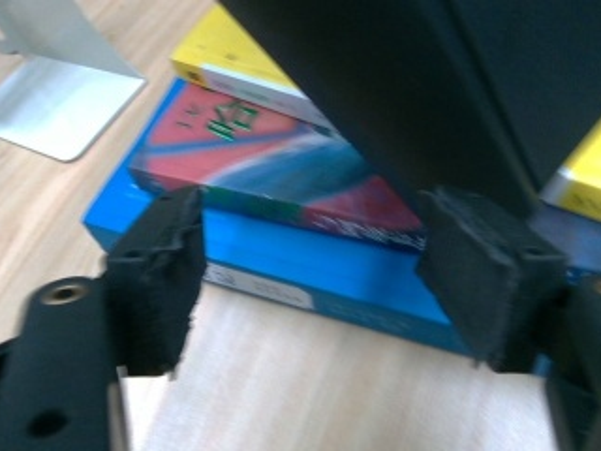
> How far do you reckon the point at (556, 175) is from the blue book located at (342, 273) in centimetres? If something is missing from the image, reply none.
7.9 centimetres
> For the log: distance between the point at (438, 173) and the red-and-blue book located at (286, 170) in centimetres? If something is missing from the image, reply none.
7.0 centimetres
